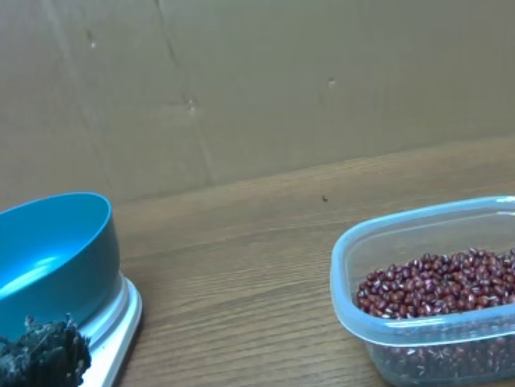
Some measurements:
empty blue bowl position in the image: (2, 273)
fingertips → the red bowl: No red bowl visible.
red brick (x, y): No red brick visible.
